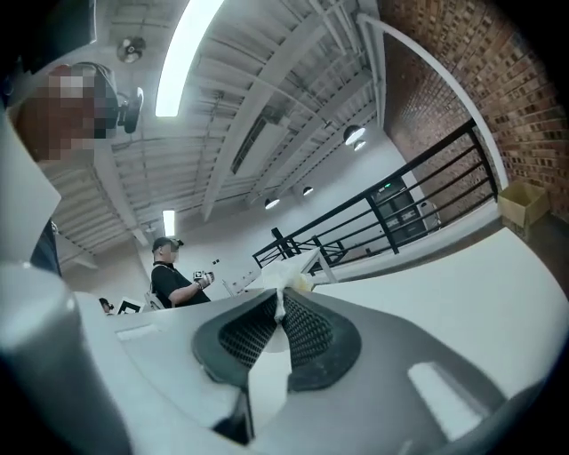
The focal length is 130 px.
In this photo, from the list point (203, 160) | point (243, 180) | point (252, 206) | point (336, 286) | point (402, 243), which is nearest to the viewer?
point (336, 286)

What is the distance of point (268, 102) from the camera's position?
5.467 feet

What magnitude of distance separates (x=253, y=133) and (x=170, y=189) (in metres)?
1.884

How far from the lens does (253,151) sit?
2.219 metres

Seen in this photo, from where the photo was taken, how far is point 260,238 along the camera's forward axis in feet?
15.904

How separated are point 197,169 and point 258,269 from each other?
3517 mm

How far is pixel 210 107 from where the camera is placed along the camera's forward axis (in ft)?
4.116

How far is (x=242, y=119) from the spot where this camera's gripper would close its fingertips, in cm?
216.1

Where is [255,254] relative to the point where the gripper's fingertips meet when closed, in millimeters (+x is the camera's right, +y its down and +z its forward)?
(-684, 705, 3063)

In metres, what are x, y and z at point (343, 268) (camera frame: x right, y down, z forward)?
(0.906, 0.691, 1.884)

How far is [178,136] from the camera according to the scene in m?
1.330

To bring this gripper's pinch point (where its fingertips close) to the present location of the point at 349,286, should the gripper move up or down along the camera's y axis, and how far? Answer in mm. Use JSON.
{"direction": "down", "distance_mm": 209}

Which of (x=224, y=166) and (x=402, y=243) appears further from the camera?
(x=224, y=166)

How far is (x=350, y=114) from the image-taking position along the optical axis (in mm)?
3004

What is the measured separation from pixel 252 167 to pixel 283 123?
1.097m

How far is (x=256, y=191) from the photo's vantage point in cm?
433.1

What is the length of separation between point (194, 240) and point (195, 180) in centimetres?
199.6

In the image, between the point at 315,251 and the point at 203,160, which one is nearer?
the point at 315,251

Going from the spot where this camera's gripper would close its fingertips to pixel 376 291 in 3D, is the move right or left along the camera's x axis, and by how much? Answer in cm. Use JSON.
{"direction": "right", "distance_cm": 31.8}

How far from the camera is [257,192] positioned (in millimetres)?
4307

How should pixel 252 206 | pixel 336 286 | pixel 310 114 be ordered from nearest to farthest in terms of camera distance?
pixel 336 286, pixel 310 114, pixel 252 206

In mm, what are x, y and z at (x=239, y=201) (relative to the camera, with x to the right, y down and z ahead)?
(-1655, -829, 4817)

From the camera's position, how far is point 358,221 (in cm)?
480.5

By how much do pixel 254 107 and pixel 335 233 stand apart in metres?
5.088

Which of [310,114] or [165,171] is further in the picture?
[310,114]

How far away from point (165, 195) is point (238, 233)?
261.0cm

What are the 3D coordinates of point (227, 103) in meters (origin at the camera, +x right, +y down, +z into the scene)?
(-0.757, -1.600, 1.347)
